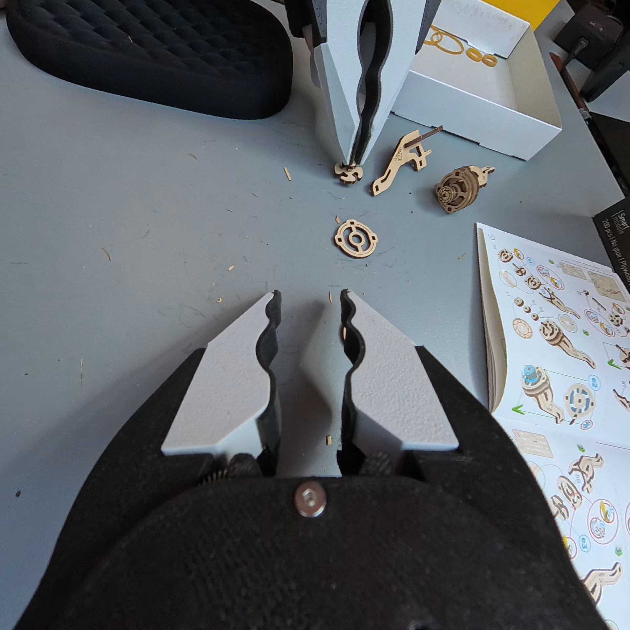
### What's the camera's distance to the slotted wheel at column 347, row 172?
19.8 cm, roughly.

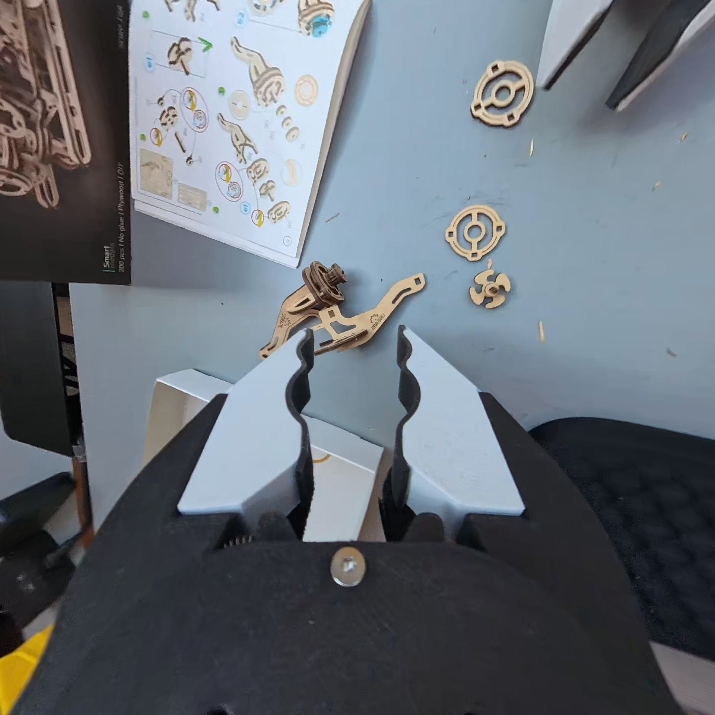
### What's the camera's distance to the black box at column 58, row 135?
18.0 cm, roughly.

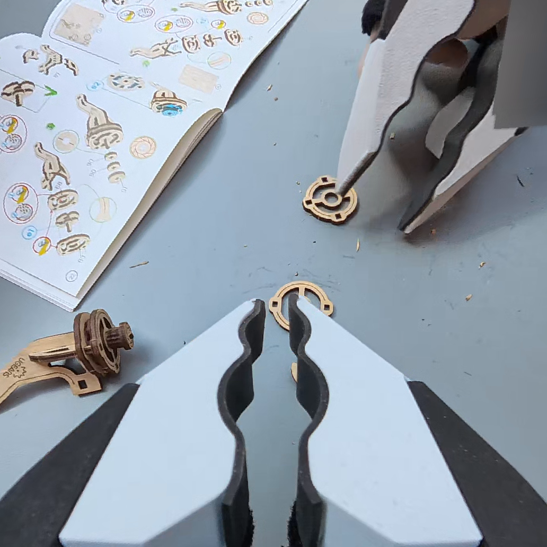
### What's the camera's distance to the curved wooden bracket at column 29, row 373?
18.9 cm, roughly.

